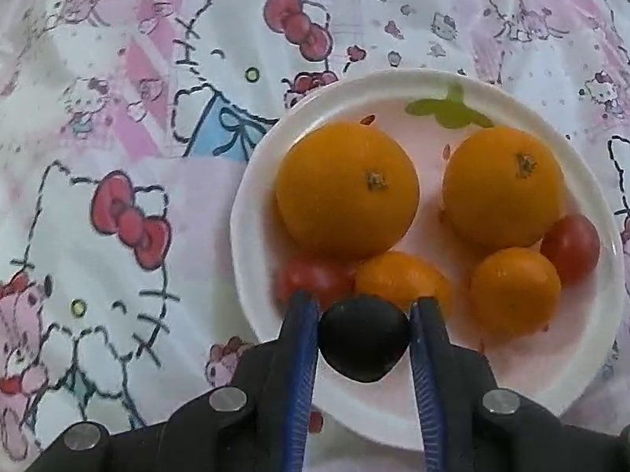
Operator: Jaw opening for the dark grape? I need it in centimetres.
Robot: Roughly 2.2 centimeters.
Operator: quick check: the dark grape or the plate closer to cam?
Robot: That's the dark grape.
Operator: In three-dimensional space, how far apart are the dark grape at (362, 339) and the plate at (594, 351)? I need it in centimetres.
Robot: The distance is about 15.2 centimeters.
